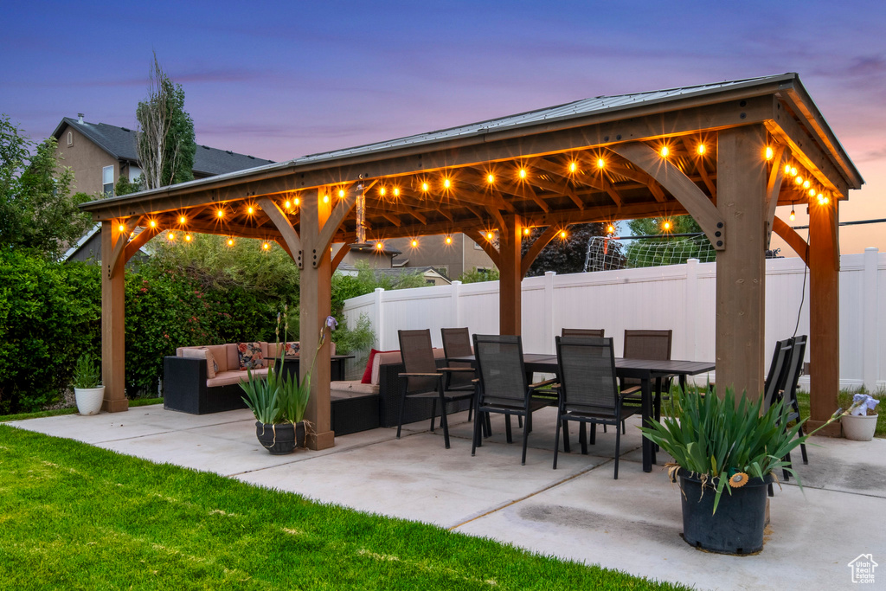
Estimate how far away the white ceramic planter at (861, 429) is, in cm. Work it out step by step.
Edges: (840, 419), (877, 419)
Actual size ~ 34.1 cm
Size in pixels = 877 - 840 = 37 px
Focal length ~ 640 px
Distance from the camera = focal length * actual size / size in pixels = 640 * 34.1 / 37 = 589.8 cm
